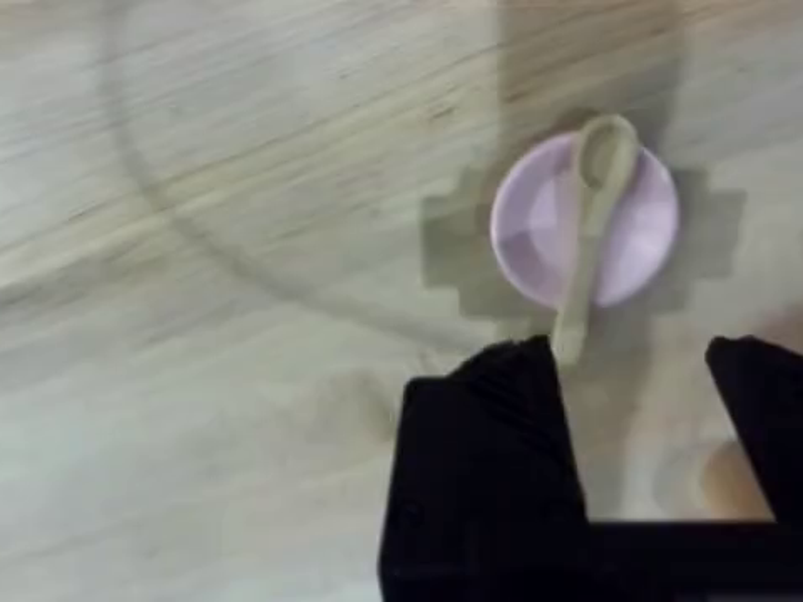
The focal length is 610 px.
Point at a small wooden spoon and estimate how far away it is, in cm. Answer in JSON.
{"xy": [606, 144], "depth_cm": 24.0}
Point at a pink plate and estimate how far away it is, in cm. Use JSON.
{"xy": [536, 209], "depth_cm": 25.9}
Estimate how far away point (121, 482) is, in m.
0.31
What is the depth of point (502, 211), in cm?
25.2
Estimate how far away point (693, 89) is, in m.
0.24
